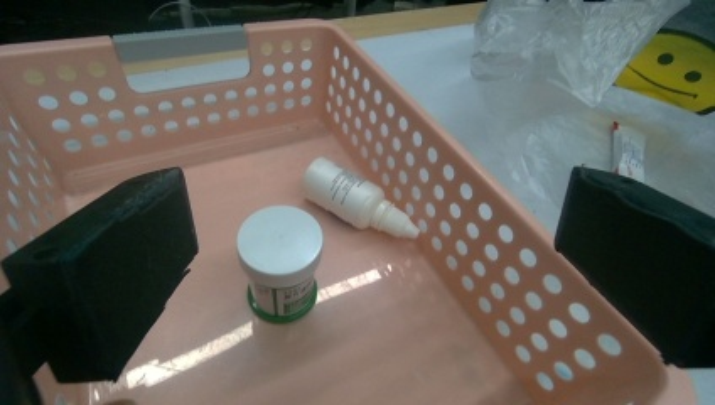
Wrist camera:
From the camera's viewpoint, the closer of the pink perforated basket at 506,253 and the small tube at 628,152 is the pink perforated basket.
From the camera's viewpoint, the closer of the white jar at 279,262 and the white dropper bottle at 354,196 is the white jar.
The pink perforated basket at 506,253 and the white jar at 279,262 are eleven centimetres apart.
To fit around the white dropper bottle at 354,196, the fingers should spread three centimetres.
